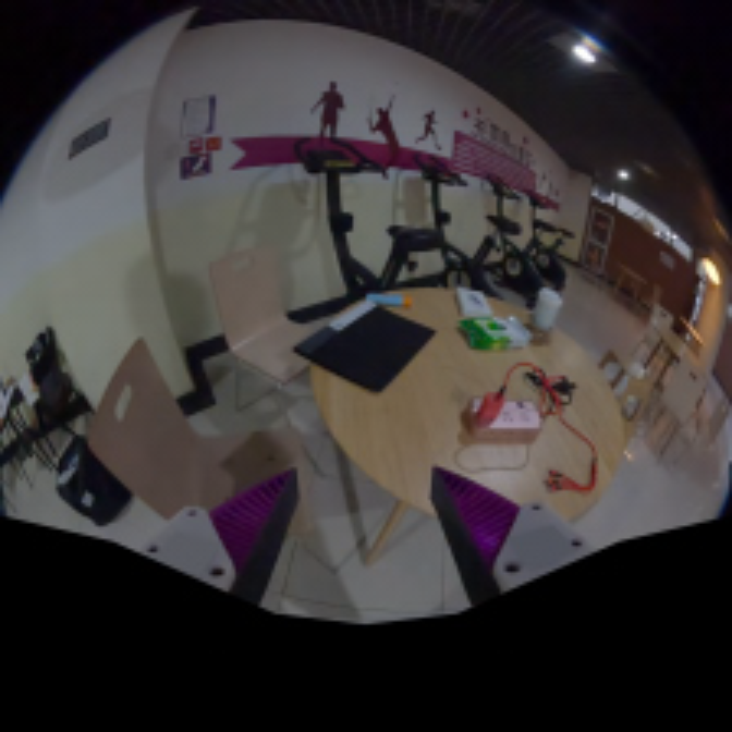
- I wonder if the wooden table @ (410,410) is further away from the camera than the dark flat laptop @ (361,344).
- No
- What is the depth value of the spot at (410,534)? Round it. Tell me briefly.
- The depth is 1.01m.
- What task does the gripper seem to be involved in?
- It seems to be getting ready to handle or tidy the items on the table, though it isn't holding anything yet.
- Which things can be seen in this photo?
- A round wooden table with a dark flat item, a green and white packet, a white cup-like item and a red cable, plus chairs, exercise bikes, a black bag and gripper fingers.
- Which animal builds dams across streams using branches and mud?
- The beaver.
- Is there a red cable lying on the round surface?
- Yes, there is.
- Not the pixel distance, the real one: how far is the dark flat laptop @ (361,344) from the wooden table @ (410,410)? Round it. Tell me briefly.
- Close to 0.23m.
